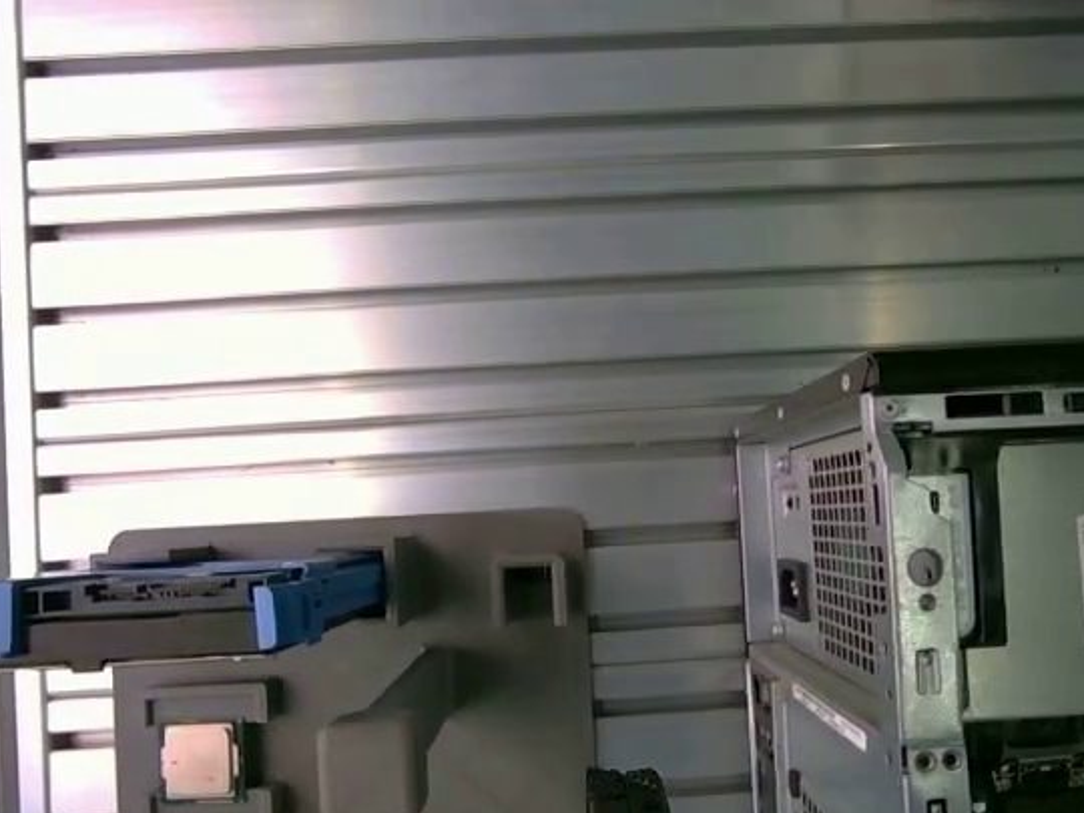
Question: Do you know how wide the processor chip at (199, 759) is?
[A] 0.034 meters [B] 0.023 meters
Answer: A

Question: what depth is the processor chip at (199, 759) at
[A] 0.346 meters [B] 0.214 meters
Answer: A

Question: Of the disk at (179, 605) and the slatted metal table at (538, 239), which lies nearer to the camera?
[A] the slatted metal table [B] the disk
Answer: B

